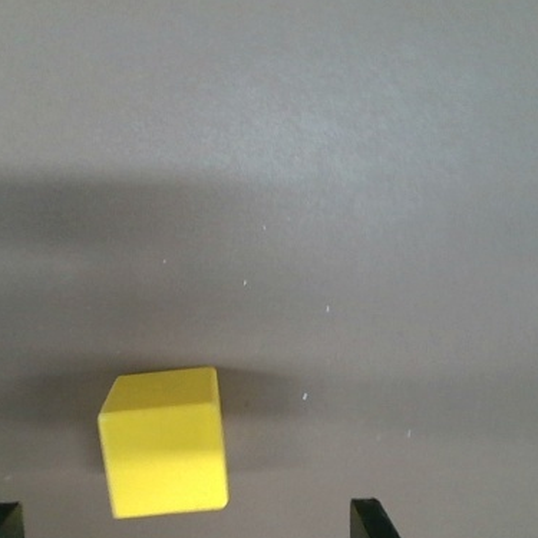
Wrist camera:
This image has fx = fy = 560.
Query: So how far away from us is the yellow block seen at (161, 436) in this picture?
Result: 22.5 centimetres
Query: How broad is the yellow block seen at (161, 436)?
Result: 4.9 centimetres
